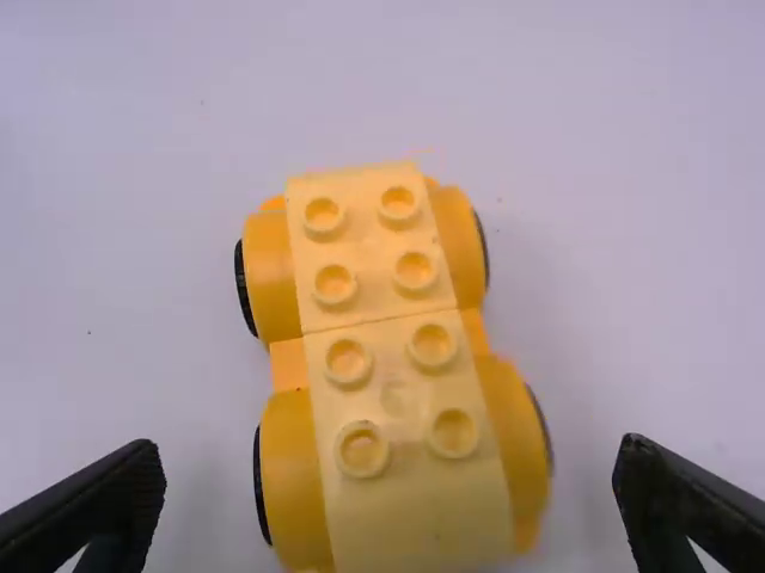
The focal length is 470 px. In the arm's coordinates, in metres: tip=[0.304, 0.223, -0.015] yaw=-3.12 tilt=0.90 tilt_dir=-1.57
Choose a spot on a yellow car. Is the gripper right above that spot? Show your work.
Yellow car: at (393, 395)
Spot straight below the gripper: (387, 463)
Gap right in the image ≈ 0.001 m
Gap up in the image ≈ 0.010 m
Image right, in the arm's axes = (cos(yaw), sin(yaw)) = (cos(-3.12), sin(-3.12)) = (-1.000, -0.022)
Image up, in the arm's axes = (-sin(yaw), cos(yaw)) = (0.022, -1.000)
Move = gap right × image right + gap up × image up = 0.001 × (-1.000, -0.022) + 0.010 × (0.022, -1.000) = (-0.001, -0.010) m
Goal = tip + move = (0.304, 0.223) + (-0.001, -0.010) = (0.303, 0.213) m
Distance to move = √((-0.001)² + (-0.010)²) = 0.010 m
Lined up (within 0.02 m)? 0.010 < 0.02, so yes
